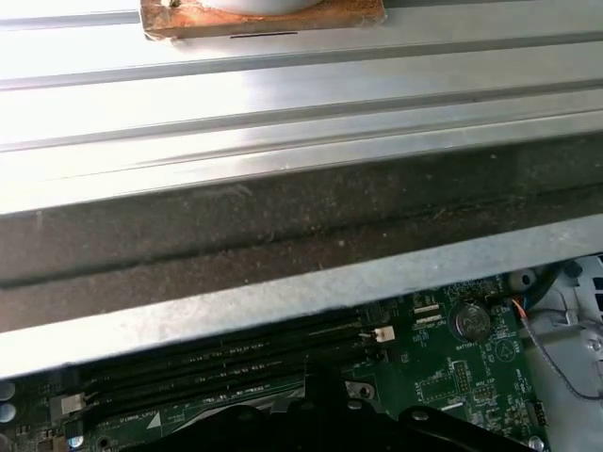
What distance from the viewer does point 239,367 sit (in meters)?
0.18

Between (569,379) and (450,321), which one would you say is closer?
(450,321)

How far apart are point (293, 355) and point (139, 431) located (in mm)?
79

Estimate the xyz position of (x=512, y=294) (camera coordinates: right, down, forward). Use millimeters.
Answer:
(121, 37, 213)

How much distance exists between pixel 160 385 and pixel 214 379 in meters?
0.03

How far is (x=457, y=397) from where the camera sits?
0.20 metres

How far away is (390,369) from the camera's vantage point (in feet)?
0.64

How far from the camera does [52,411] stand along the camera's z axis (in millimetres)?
168

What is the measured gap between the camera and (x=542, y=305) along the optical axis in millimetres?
234

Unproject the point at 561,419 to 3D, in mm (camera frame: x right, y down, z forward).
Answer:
(152, 111, 216)

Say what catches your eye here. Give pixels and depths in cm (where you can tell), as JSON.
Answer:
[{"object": "computer case", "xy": [282, 302]}, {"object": "coin battery", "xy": [469, 319], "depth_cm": 20.0}]

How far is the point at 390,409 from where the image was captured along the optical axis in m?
0.19

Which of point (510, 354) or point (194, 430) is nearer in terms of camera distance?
point (194, 430)

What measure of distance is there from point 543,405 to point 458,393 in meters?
0.06

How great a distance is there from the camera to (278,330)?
0.617 feet

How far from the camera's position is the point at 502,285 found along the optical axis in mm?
213

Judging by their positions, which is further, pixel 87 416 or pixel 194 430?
pixel 87 416

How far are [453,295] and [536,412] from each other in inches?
2.96
